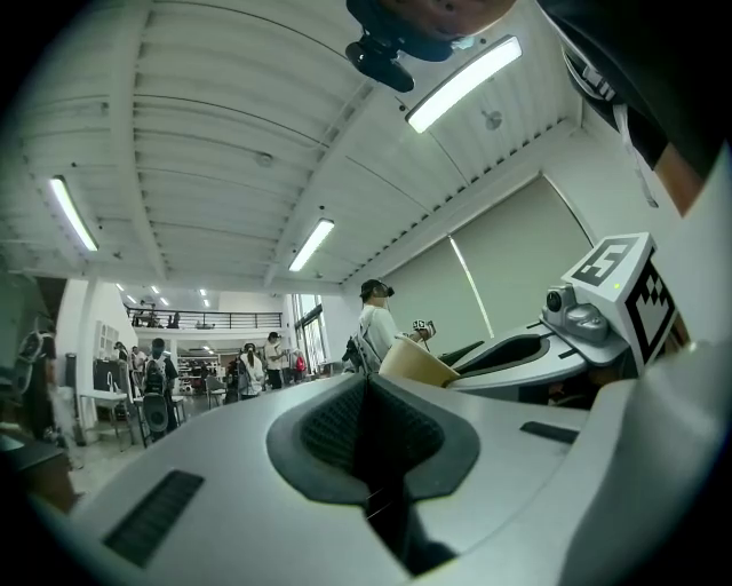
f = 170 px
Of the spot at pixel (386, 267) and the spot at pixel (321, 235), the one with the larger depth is the spot at pixel (386, 267).
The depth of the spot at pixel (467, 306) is 2.22 m.
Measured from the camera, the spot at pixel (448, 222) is 2.23 m away.
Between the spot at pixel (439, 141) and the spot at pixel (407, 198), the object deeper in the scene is the spot at pixel (407, 198).
